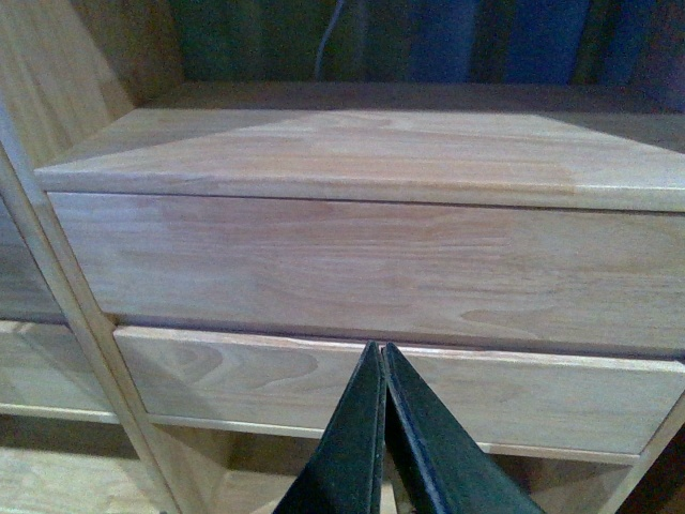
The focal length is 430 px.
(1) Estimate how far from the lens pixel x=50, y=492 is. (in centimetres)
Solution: 85.6 centimetres
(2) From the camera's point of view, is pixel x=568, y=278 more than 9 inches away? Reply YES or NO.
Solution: YES
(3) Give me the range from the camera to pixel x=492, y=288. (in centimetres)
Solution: 34.5 centimetres
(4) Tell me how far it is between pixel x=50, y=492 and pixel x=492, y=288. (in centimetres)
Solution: 98.3 centimetres
